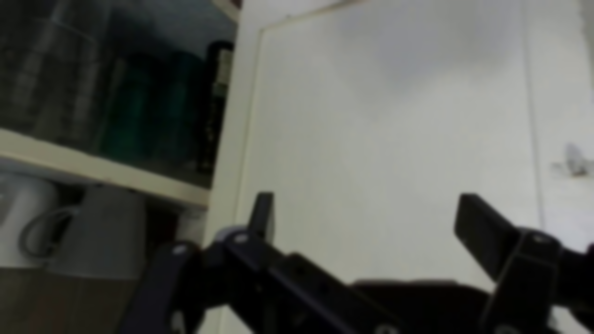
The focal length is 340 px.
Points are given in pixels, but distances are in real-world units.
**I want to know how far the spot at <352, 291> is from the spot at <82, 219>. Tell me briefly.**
Just about 35.6 cm.

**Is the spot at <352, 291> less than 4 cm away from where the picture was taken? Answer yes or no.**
no

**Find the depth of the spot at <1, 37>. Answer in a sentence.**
The depth is 43.2 cm.

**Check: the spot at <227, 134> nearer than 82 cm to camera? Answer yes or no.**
yes

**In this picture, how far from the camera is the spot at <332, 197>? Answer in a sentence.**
The depth is 31.4 cm.

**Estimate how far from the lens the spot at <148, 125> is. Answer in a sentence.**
It's roughly 58.5 cm from the lens.

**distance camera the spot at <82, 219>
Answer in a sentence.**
The camera is 34.9 cm from the spot at <82, 219>.

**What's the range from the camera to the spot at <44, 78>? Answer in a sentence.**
The spot at <44, 78> sits about 46.8 cm away.

